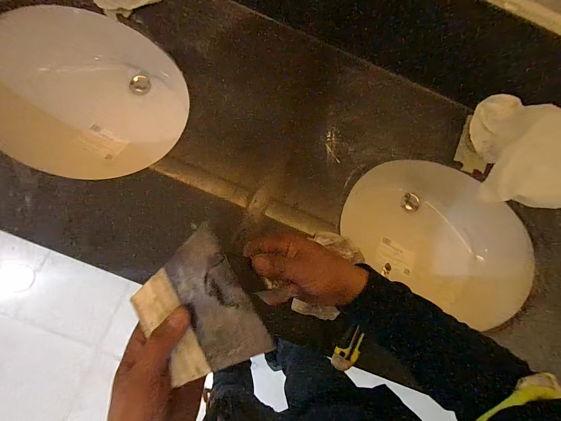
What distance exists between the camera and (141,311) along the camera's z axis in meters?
0.242

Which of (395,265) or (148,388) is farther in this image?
(395,265)

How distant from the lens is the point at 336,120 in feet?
1.858

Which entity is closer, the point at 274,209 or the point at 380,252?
the point at 274,209

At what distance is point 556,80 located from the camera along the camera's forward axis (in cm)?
44.8

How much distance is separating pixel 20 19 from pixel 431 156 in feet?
3.053

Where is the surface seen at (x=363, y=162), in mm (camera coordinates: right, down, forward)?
(173, -99, 580)

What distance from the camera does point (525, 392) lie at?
270mm

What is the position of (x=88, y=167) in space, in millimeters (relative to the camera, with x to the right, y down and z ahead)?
(-442, -99, 644)

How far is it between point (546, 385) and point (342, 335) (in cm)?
28.2

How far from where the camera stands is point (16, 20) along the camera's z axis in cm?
59.4

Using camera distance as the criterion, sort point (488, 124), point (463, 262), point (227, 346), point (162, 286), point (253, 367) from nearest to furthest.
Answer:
point (227, 346), point (162, 286), point (488, 124), point (463, 262), point (253, 367)

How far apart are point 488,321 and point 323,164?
56.6 centimetres

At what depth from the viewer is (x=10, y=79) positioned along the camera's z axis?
60.1 centimetres

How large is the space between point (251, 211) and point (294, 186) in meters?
0.100

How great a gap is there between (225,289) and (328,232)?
13.69 inches

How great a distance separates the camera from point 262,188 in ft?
1.814

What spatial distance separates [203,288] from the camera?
22.8 centimetres

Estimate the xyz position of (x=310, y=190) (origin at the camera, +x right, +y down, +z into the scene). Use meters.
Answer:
(0.061, -0.039, 0.558)

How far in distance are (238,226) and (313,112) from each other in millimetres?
273

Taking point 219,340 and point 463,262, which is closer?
point 219,340

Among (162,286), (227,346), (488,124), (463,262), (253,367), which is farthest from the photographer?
(253,367)

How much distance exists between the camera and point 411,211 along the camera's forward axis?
80.5 cm
